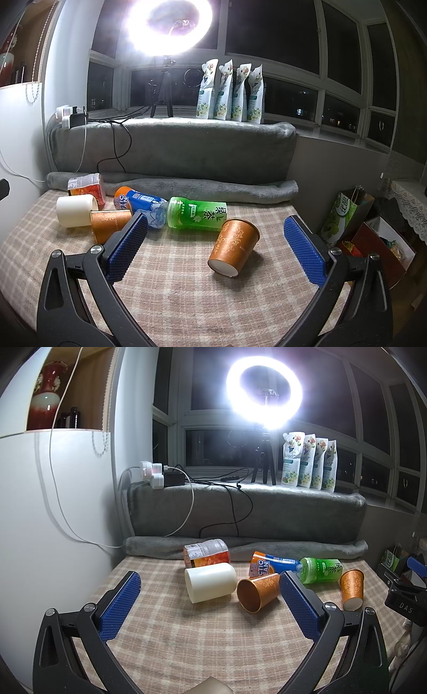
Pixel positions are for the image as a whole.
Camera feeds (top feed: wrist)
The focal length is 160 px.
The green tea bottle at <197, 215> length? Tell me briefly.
Around 11.4 centimetres long.

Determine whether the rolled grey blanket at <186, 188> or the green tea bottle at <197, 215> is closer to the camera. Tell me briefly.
It looks like the green tea bottle is nearer.

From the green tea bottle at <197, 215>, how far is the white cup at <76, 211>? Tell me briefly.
Somewhere around 26.1 centimetres.

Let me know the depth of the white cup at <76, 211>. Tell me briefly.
It's 24.3 centimetres away.

